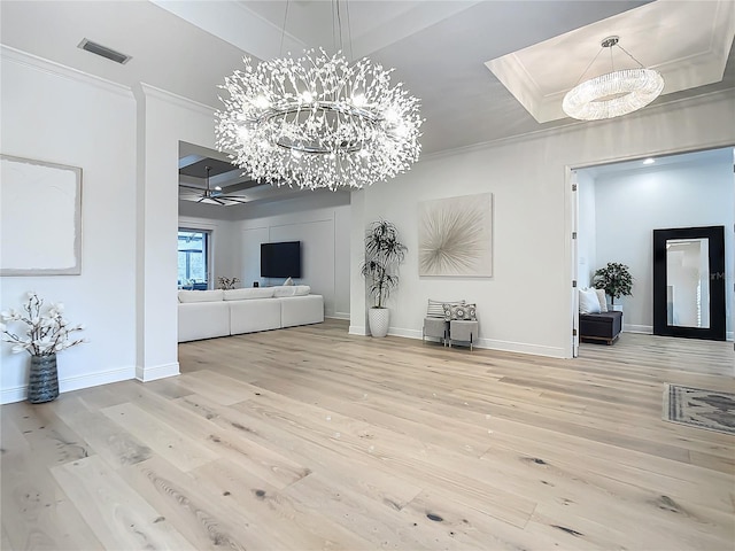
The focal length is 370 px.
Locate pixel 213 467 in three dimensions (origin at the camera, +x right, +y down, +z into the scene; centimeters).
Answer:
(-86, 107, 204)

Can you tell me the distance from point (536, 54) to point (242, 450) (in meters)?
4.23

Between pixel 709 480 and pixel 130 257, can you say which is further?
pixel 130 257

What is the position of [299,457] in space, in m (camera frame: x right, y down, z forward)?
(-0.40, 1.08, 2.17)

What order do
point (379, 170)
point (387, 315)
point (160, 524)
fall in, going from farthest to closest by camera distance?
point (387, 315)
point (379, 170)
point (160, 524)

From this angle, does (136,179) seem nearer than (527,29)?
No

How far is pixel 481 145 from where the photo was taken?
5316 mm

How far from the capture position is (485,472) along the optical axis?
2018 mm

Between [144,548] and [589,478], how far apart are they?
213cm

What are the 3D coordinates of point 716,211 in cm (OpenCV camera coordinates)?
(600, -110, 631)

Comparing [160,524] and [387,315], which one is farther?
[387,315]

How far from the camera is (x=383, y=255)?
6.45 metres

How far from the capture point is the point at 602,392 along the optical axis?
340 centimetres

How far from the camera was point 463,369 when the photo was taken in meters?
4.21

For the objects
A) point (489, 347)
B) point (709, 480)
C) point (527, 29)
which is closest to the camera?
point (709, 480)

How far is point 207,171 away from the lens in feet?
26.1

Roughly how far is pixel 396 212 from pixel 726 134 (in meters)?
4.09

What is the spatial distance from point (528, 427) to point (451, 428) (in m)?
0.55

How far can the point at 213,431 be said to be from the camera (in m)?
2.52

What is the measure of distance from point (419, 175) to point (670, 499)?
5.08 m

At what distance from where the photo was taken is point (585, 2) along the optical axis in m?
2.47

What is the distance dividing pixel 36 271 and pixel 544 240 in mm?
5534

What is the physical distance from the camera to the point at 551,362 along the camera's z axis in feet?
14.9
